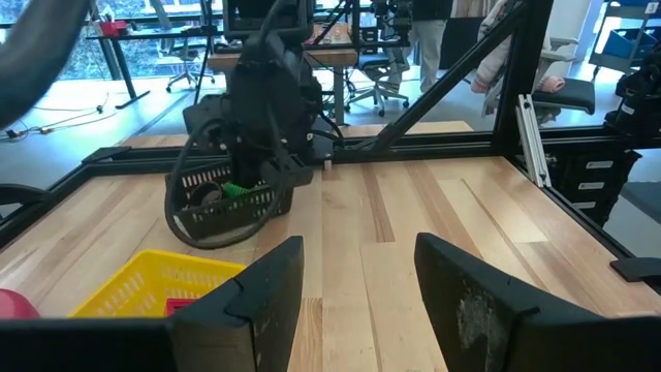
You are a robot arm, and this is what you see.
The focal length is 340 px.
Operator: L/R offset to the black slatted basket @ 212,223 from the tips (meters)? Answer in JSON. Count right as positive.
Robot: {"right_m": -0.161}
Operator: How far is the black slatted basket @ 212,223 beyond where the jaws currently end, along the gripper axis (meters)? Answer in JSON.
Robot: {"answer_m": 0.278}
